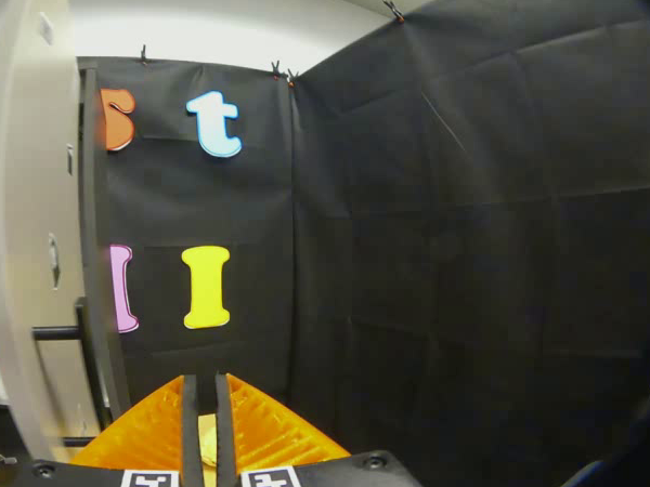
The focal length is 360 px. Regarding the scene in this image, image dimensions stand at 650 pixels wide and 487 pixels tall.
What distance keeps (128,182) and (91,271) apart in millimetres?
618

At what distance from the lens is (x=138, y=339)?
88.3 cm

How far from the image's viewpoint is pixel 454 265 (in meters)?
0.794

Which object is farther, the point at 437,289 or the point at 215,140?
the point at 215,140

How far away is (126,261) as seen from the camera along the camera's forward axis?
2.861ft

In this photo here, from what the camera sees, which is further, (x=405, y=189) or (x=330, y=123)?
(x=330, y=123)

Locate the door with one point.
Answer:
(28, 189)

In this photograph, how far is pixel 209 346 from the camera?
1011 millimetres

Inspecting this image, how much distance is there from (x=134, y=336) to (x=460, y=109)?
3.682 ft

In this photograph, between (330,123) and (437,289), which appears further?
(330,123)

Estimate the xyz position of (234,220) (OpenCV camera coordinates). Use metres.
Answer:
(-0.288, -0.084, 1.080)

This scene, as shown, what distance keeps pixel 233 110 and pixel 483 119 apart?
0.827 m

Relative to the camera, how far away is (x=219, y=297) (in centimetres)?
103.6

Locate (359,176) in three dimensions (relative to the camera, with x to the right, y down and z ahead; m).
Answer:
(0.109, -0.219, 1.027)

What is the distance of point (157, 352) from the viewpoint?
3.004 ft

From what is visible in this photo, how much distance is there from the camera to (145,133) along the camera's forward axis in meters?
0.917

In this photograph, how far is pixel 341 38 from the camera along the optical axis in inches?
60.73

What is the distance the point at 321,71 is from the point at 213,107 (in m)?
0.426
